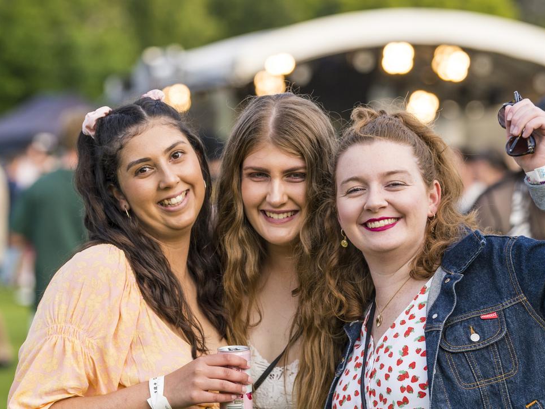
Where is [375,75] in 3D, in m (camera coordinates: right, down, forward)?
(1.80, -2.25, 12.88)

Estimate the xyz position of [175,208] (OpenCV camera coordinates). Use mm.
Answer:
(-375, 16, 2877)

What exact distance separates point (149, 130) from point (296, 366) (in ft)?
3.69

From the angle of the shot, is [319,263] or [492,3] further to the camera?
[492,3]

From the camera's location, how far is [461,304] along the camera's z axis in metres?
2.36

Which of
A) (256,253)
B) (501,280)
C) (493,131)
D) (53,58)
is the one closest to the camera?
(501,280)

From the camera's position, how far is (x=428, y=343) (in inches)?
92.3

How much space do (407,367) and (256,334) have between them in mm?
929

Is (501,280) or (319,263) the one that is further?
(319,263)

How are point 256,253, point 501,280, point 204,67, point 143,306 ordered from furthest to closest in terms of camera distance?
point 204,67 > point 256,253 > point 143,306 > point 501,280

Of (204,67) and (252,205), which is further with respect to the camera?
(204,67)

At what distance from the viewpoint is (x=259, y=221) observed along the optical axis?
10.1 feet

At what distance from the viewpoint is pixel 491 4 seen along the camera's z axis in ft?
141

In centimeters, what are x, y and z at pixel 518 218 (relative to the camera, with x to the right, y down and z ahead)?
(125, 7, 371)

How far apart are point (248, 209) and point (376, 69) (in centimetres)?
943

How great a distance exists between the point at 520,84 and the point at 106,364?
38.6 ft

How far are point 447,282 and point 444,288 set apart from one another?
2 centimetres

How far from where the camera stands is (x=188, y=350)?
2.78 metres

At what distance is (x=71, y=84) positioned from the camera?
42940 millimetres

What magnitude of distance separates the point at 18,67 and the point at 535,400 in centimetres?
4324

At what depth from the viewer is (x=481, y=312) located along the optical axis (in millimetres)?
2309

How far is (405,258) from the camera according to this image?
2617mm

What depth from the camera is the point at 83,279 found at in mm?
2589
